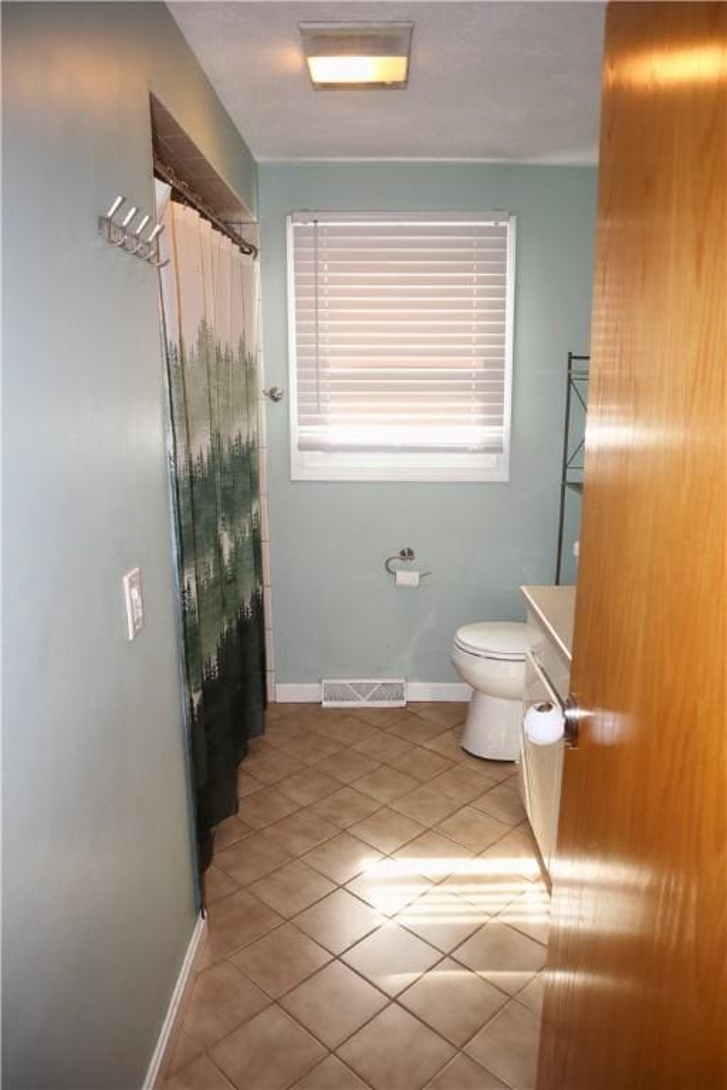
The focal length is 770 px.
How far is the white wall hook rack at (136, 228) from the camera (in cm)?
149.5
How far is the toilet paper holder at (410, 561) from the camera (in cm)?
353.5
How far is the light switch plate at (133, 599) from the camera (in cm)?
152.0
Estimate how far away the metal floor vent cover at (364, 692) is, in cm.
360.4
